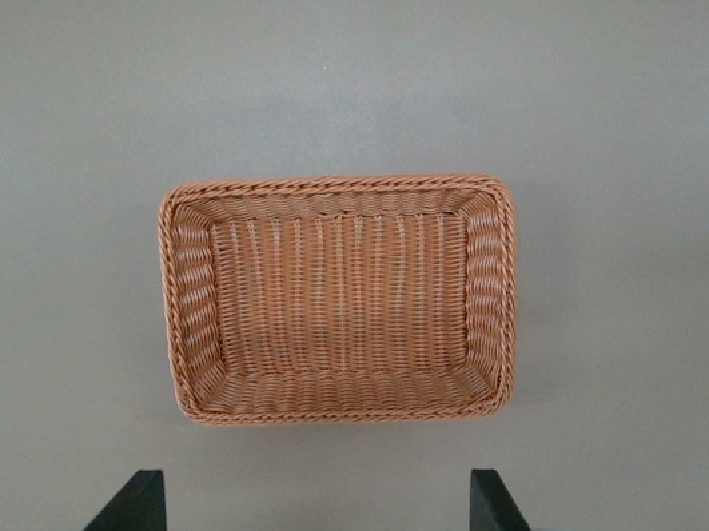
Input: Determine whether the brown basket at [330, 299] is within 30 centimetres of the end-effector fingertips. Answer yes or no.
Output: No.
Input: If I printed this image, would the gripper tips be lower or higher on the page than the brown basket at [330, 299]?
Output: Lower.
